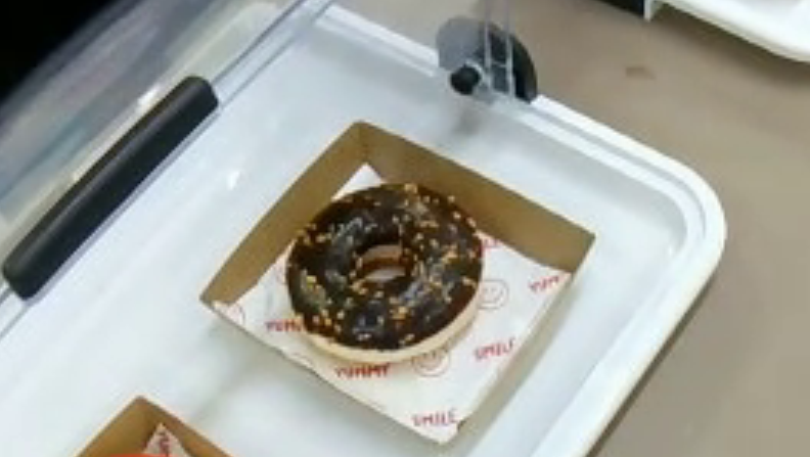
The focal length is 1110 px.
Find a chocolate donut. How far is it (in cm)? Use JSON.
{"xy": [388, 268], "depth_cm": 51.8}
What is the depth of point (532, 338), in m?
0.52
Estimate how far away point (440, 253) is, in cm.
51.6
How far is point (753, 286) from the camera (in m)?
0.54
